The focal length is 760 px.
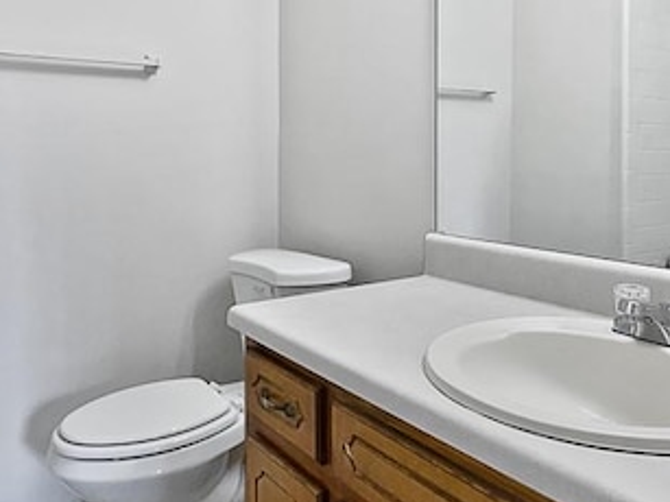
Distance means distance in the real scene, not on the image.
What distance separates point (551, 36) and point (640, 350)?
0.74 meters

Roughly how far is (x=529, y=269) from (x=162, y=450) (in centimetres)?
88

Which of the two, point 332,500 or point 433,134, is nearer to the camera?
point 332,500

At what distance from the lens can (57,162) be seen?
2.06 metres

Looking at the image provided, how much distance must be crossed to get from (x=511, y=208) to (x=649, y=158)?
1.06ft

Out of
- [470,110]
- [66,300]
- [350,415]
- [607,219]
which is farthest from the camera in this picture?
[66,300]

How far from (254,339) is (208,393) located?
27.0 inches

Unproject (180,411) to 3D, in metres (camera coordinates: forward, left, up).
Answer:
(1.80, 0.37, -0.39)

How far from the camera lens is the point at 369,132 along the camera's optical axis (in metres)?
2.04

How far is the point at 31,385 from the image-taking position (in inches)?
80.0

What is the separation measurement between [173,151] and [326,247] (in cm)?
52

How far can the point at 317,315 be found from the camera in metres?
1.30

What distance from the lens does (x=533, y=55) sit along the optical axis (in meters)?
1.57

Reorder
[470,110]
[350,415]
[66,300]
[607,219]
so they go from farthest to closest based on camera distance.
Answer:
1. [66,300]
2. [470,110]
3. [607,219]
4. [350,415]

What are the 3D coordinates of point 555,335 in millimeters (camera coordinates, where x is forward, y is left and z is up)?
(1126, -331, -128)

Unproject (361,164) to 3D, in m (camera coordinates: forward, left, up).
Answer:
(2.07, -0.07, 0.22)

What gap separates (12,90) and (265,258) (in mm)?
759

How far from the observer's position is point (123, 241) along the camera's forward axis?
2168 millimetres

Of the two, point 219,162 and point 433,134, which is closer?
point 433,134

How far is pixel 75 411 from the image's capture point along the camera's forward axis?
1897 millimetres

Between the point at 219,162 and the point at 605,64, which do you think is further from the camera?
the point at 219,162

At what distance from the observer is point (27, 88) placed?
201 cm

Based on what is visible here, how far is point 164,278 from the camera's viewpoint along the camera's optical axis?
2.24 m
